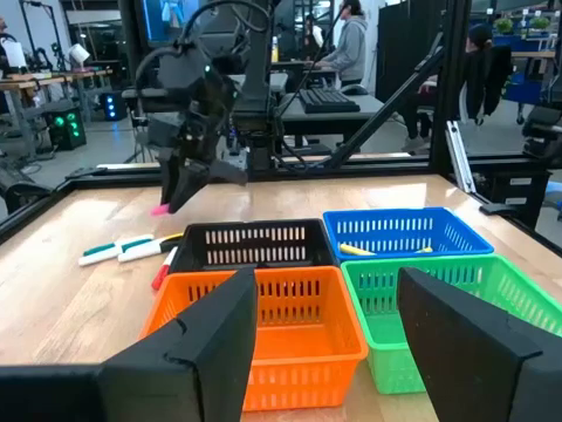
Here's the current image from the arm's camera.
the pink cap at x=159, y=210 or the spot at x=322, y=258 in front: the spot at x=322, y=258
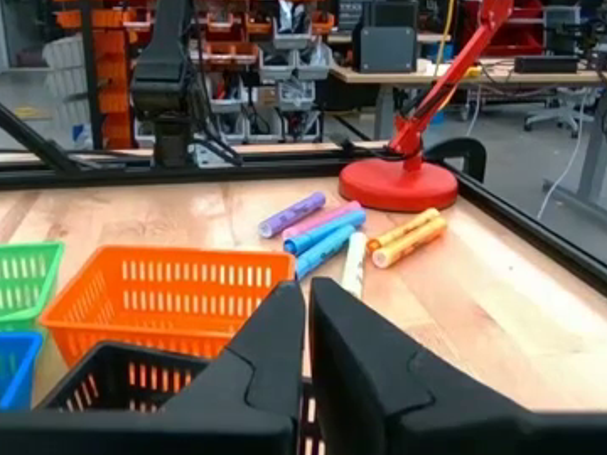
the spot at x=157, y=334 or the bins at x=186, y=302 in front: the spot at x=157, y=334
